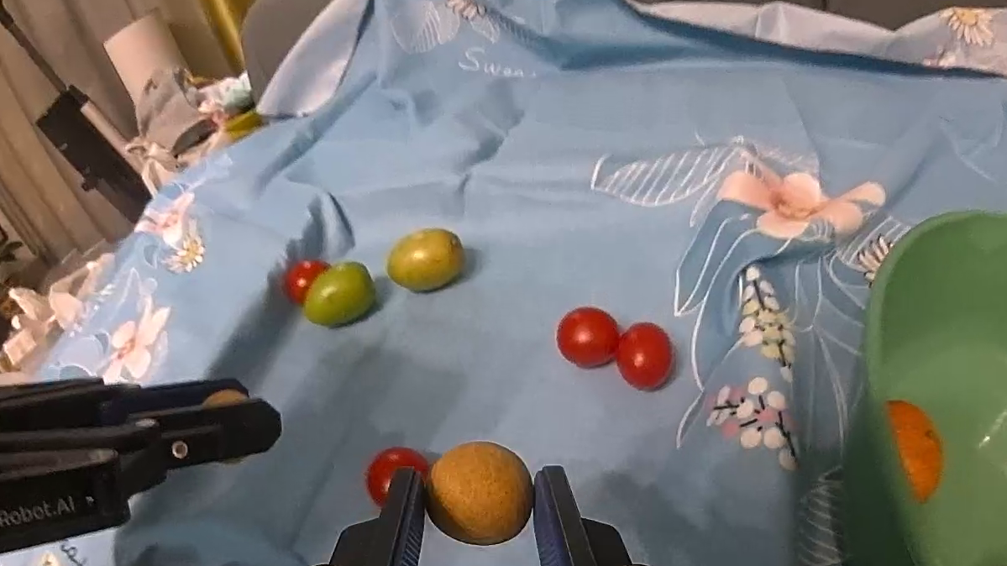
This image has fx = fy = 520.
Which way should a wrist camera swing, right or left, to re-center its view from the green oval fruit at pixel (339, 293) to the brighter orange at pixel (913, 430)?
Right

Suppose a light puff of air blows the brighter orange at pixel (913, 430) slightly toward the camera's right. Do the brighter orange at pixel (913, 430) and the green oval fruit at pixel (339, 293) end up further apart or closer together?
Further apart

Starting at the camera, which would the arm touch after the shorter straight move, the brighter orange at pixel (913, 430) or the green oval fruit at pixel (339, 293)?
The brighter orange

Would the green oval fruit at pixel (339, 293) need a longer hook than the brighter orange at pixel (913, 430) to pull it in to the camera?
Yes

